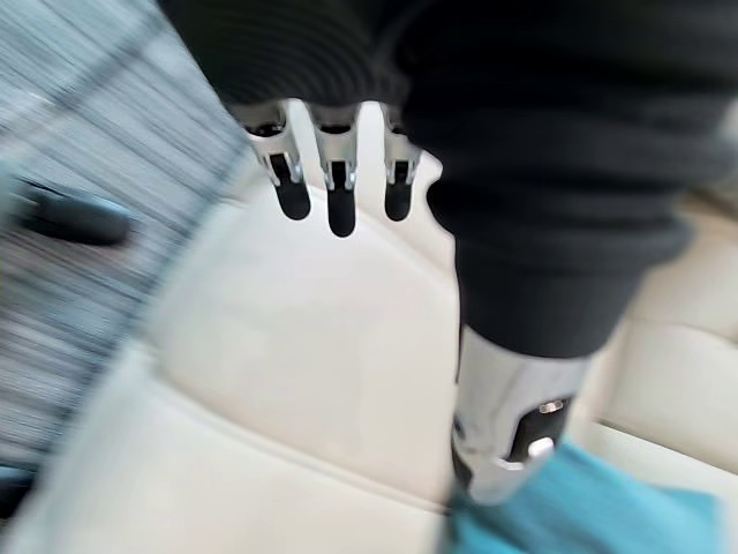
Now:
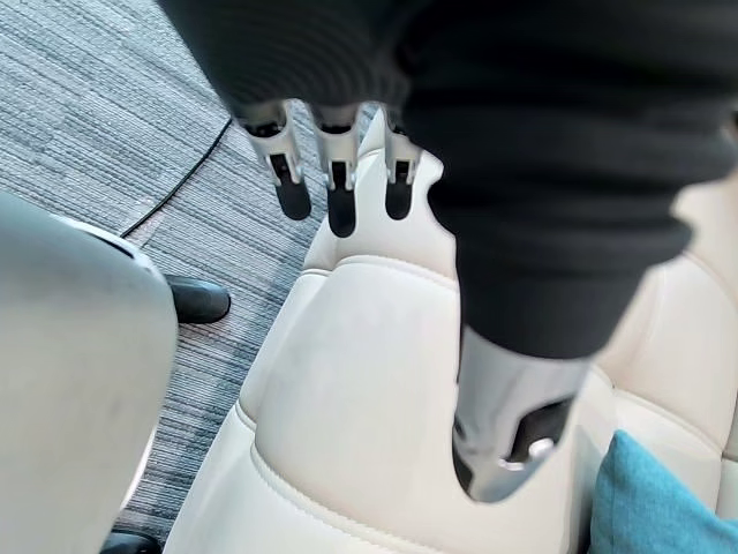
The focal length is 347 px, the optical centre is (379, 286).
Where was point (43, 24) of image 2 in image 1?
out of view
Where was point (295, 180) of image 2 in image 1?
on the gripper
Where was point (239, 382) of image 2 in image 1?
[135, 316]
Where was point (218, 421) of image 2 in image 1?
[108, 355]
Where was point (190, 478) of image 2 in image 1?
[67, 411]
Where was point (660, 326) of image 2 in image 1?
hidden
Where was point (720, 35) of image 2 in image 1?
on the gripper
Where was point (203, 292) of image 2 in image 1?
[97, 210]
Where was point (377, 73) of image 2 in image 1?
on the gripper
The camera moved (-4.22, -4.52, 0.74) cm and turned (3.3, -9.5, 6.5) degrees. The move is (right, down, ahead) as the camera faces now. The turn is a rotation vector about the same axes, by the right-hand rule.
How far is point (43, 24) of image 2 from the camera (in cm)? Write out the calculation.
Match in image 1: out of view, so can't triangulate
Estimated depth ≈ 49.6 cm
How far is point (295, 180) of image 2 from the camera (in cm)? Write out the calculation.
Match in image 1: it moves with the camera, so can't triangulate
Estimated depth ≈ 15.8 cm
